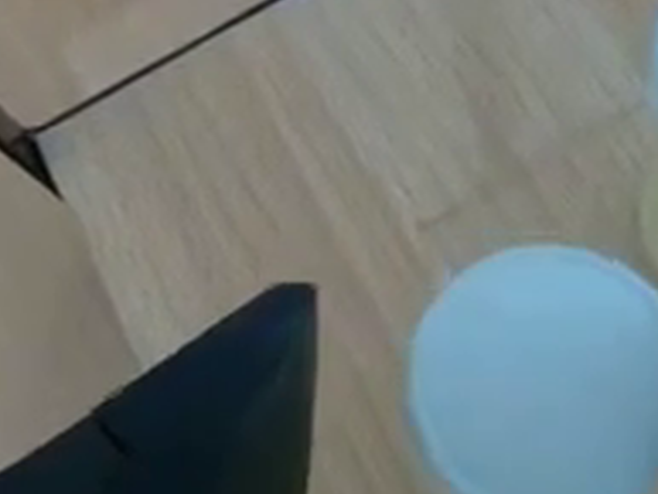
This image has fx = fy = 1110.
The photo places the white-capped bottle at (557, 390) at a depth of 10 centimeters.
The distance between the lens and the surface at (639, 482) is 10 centimeters.
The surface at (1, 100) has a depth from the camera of 25 centimeters.
